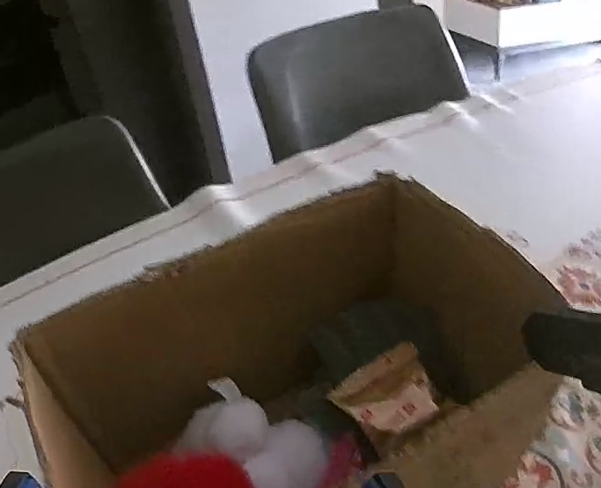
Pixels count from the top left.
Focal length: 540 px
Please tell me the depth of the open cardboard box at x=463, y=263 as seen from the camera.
Approximately 291 mm
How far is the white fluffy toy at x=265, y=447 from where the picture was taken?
Approximately 280 mm
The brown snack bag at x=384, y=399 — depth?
Approximately 298 mm
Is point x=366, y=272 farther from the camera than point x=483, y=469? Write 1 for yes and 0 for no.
1
